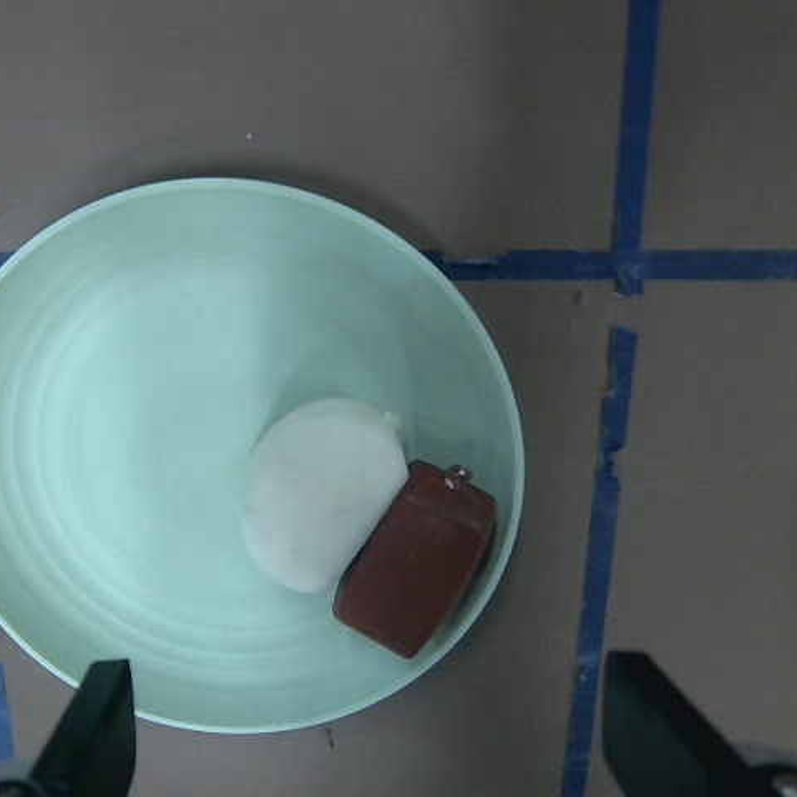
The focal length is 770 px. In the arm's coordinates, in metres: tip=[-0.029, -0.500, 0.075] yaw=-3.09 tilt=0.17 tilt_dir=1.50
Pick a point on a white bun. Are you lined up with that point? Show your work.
White bun: at (316, 490)
Going straight down, the gripper lands at: (348, 495)
Gap right in the image ~ -0.011 m
Gap up in the image ~ 0.001 m
Image right, in the arm's axes = (cos(yaw), sin(yaw)) = (cos(-3.09), sin(-3.09)) = (-0.999, -0.052)
Image up, in the arm's axes = (-sin(yaw), cos(yaw)) = (0.052, -0.999)
Move = gap right * image right + gap up * image up = -0.011 * (-0.999, -0.052) + 0.001 * (0.052, -0.999) = (0.011, 0.000) m
New position = tip + move = (-0.029, -0.500) + (0.011, 0.000) = (-0.018, -0.500) m
Length of the move = sqrt(0.011**2 + 0.000**2) = 0.011 m
Lined up (within 0.02 m)? 0.011 < 0.02, so yes
